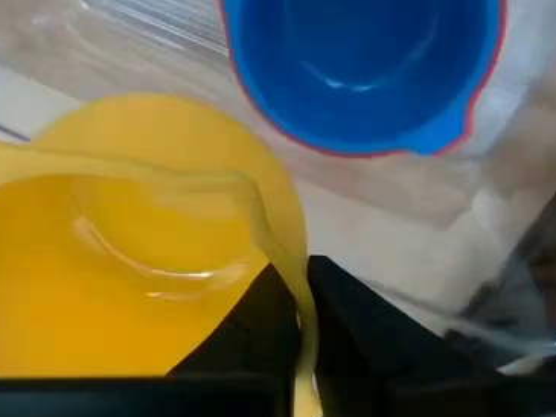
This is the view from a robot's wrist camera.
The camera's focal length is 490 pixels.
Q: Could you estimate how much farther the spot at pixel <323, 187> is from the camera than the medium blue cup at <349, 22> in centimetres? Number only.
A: 5.3
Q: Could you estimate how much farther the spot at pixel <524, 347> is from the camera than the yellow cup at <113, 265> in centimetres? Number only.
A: 12.3
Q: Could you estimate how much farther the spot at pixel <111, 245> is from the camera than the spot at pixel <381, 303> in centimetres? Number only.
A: 4.4
